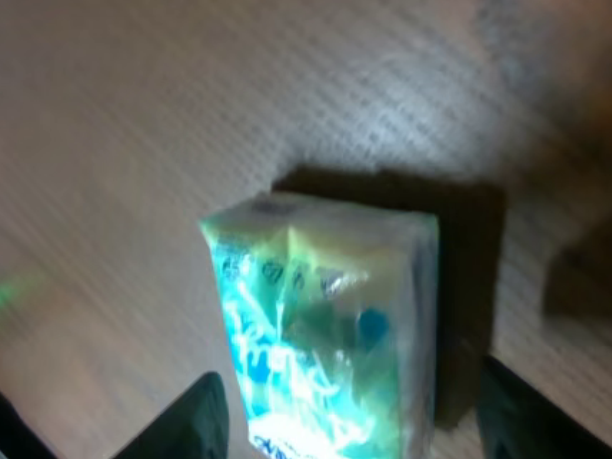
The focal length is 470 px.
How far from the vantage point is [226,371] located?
0.178 meters

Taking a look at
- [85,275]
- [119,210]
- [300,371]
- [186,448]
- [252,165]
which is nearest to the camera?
[186,448]

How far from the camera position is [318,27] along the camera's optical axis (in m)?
0.103

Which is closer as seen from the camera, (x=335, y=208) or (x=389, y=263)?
(x=389, y=263)

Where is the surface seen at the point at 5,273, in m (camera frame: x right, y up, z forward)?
(-0.156, -0.023, 0.252)

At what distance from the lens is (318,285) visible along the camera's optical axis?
9.2 cm

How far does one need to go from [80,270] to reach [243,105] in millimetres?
126

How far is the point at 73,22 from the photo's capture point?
0.145 m

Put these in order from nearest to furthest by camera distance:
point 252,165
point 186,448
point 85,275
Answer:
1. point 186,448
2. point 252,165
3. point 85,275

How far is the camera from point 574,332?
9.8 cm

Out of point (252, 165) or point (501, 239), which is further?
point (252, 165)

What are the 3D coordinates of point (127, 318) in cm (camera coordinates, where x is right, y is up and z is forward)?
(-7.5, -3.8, 20.1)

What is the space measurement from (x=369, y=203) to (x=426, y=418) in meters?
0.055

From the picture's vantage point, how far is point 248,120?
0.406ft

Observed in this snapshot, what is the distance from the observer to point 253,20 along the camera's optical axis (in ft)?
0.364

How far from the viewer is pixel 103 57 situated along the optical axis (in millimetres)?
144

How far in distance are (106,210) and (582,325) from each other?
0.158m

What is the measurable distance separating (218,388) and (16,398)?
1.034 ft

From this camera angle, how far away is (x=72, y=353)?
0.249 m

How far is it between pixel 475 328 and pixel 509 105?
54 millimetres

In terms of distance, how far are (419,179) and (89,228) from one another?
0.139 m

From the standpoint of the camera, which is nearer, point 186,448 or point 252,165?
point 186,448

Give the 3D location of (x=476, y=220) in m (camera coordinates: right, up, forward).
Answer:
(0.038, 0.002, 0.100)
